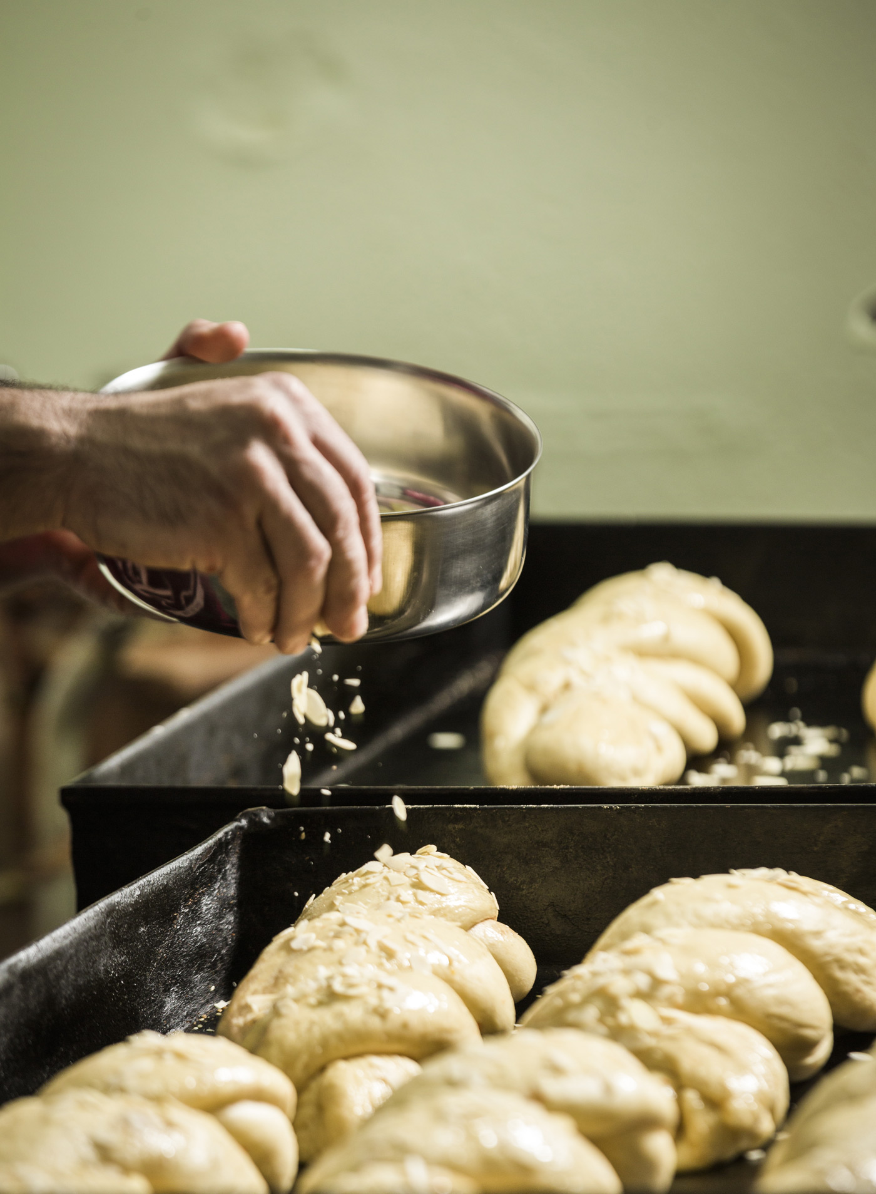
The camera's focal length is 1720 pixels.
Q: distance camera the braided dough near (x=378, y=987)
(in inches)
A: The camera is 27 in from the braided dough near (x=378, y=987).
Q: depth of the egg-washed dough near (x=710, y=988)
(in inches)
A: Somewhere near 27 in.
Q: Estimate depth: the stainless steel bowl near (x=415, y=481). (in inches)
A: It's about 34 in away.
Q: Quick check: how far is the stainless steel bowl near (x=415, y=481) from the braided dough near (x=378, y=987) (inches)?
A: That's roughly 11 in.
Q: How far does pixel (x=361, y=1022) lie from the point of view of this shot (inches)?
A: Somewhere near 26 in.
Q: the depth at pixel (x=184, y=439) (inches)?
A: 27 in or so.
